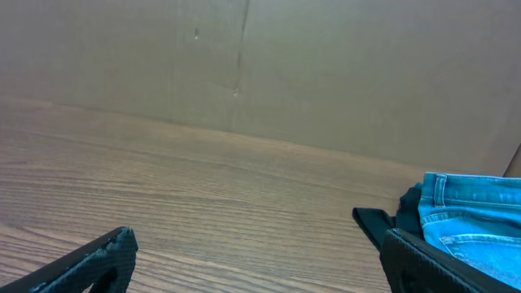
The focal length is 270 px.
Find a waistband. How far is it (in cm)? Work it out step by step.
Location: (451, 188)
Opposite edges: (471, 175), (471, 203)
Apparent size = 203 − 175 = 28 px
Physical size ≈ 4.0 cm
Depth = focal length × physical size ÷ apparent size = 270 × 4.0 ÷ 28 = 38.6 cm
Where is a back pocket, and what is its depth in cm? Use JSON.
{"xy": [489, 252], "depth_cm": 33.4}
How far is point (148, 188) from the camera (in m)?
0.405
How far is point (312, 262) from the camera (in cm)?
32.2
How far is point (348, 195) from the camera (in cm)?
46.7
